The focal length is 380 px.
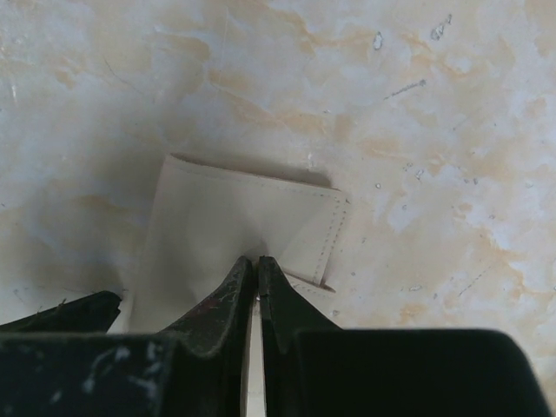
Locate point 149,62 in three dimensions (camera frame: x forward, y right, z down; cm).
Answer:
(13.2, -4.5, -5.2)

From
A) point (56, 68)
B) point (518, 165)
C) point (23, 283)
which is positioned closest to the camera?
point (56, 68)

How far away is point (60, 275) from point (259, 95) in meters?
0.110

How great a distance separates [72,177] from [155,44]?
5.9 centimetres

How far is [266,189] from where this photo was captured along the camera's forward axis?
0.153 metres

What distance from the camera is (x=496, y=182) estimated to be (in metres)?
0.174

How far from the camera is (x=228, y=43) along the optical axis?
134 mm

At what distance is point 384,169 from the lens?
0.532ft

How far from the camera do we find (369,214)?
6.63 inches

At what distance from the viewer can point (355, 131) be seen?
0.505 ft

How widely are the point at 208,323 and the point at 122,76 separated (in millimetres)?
97

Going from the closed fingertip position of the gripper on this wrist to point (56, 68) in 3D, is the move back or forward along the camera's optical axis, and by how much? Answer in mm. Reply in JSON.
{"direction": "back", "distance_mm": 22}

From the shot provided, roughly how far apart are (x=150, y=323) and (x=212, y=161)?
0.079 metres

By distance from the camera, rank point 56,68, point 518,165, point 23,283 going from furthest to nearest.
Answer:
point 518,165 → point 23,283 → point 56,68

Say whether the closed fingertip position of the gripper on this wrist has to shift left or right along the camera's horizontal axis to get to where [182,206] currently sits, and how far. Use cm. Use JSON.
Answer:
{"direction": "left", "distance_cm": 3.1}

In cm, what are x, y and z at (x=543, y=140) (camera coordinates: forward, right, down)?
(17.1, 11.9, -3.1)

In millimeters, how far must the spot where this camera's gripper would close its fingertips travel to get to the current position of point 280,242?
18

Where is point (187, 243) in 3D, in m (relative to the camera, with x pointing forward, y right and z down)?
(0.157, -0.038, 0.015)

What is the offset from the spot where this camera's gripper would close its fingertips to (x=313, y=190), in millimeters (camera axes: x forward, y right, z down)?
(8, 22, -29)

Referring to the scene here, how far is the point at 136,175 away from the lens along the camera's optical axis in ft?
0.474

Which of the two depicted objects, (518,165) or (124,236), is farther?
(518,165)

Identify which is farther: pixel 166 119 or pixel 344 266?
pixel 344 266

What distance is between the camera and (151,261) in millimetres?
157

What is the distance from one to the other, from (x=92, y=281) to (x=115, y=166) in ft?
0.171

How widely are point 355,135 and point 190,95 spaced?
67 mm

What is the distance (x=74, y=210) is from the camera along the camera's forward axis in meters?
0.145
